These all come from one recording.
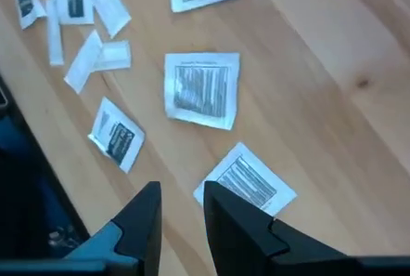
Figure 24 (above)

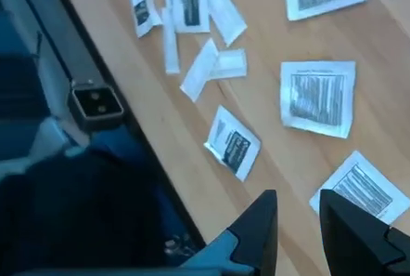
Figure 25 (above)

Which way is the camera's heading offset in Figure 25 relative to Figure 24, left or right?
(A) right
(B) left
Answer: B
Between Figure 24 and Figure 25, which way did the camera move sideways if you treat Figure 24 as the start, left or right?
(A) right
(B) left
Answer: B
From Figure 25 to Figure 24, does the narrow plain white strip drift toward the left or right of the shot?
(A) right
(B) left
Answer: B
